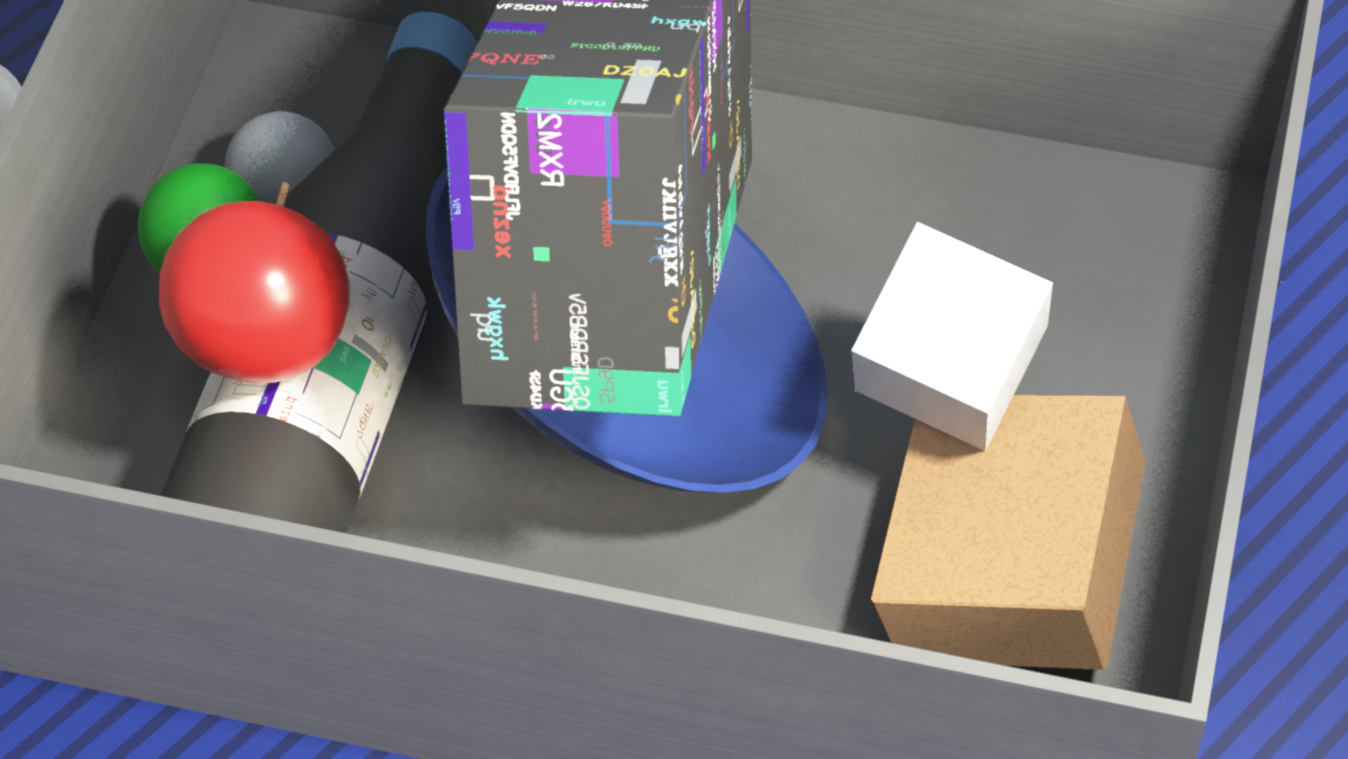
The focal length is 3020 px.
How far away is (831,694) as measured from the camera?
33.91 inches

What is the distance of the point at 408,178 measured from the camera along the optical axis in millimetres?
1027

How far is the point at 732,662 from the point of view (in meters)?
0.86

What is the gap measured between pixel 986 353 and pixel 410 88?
24.7 cm

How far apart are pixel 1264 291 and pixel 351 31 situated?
38.9 centimetres

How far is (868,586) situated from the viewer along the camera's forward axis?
988mm

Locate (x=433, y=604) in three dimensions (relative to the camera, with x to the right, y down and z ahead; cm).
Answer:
(-7.0, 6.5, 87.5)

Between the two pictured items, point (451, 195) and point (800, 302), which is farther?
point (800, 302)

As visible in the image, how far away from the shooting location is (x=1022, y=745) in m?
0.86

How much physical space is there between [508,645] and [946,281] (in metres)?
0.18

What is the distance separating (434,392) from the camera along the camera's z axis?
1037 millimetres

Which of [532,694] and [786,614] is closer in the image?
[532,694]

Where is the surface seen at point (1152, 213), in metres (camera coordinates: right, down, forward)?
(0.171, -0.059, 1.077)

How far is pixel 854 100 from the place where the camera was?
1106mm

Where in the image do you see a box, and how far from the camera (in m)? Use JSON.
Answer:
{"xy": [595, 197], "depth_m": 0.849}

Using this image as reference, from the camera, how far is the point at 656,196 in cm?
84.6

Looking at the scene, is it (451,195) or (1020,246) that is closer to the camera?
(451,195)

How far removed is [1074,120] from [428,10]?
0.796ft
